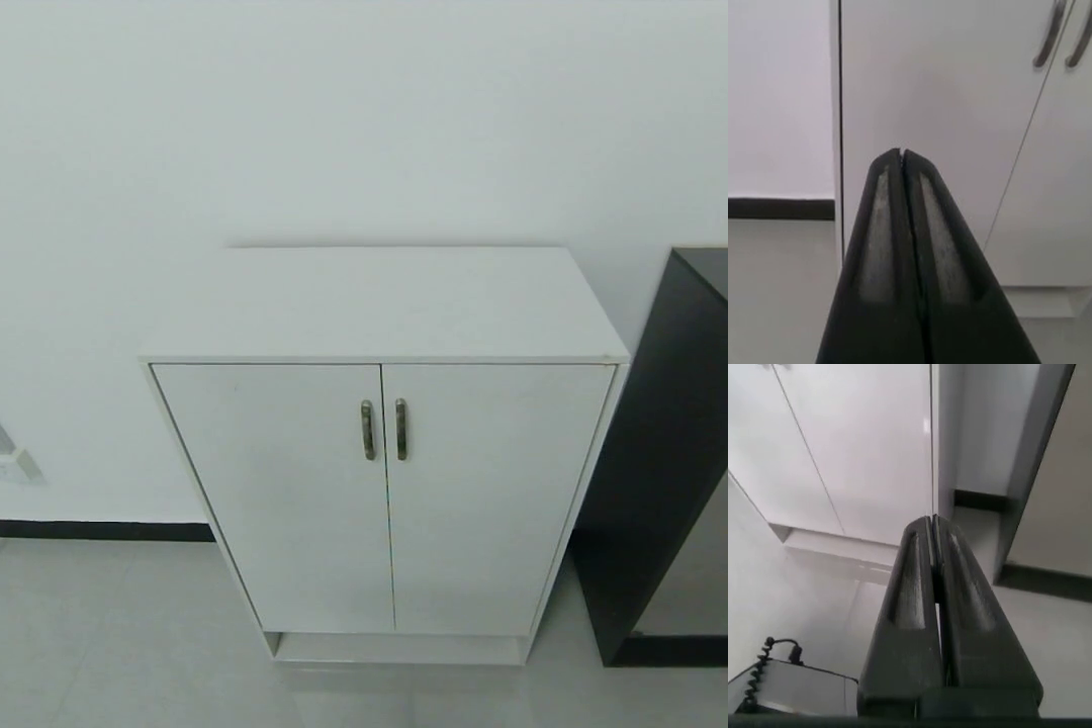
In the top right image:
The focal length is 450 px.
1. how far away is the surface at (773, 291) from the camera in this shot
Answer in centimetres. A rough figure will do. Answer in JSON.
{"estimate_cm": 95}
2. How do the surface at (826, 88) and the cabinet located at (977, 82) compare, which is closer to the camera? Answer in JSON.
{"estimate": "cabinet located at (977, 82)"}
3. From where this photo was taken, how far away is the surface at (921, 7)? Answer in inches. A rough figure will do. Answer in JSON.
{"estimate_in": 18}
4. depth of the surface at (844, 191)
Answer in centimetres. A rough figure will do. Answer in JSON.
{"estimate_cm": 62}
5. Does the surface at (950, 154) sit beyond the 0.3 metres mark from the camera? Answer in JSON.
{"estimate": true}
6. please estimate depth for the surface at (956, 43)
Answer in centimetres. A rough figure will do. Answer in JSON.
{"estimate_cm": 48}
